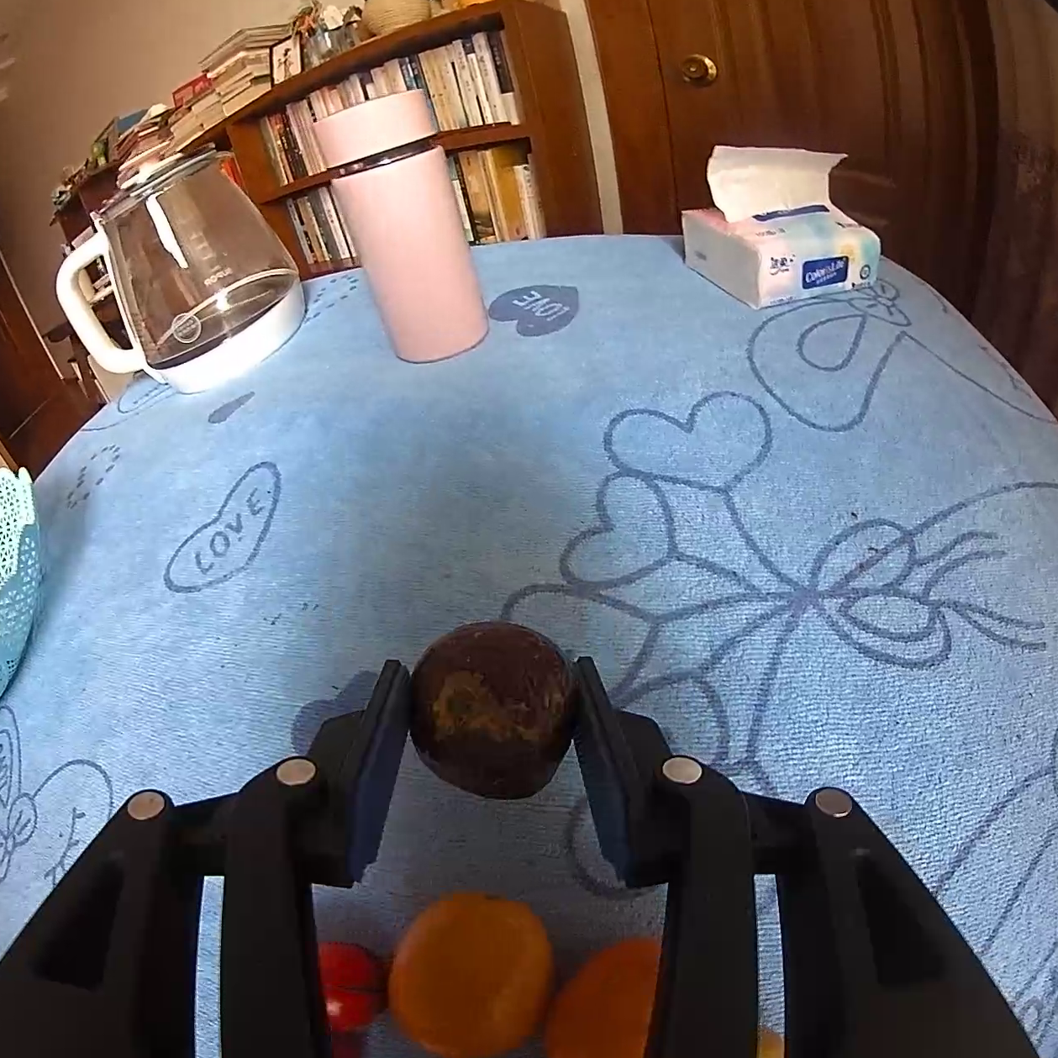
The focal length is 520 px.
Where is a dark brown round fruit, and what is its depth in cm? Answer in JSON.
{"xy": [495, 697], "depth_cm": 10.1}
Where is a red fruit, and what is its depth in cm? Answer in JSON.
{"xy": [350, 974], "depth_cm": 8.9}
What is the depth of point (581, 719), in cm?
10.2
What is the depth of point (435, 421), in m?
0.250
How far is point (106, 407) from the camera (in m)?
0.388
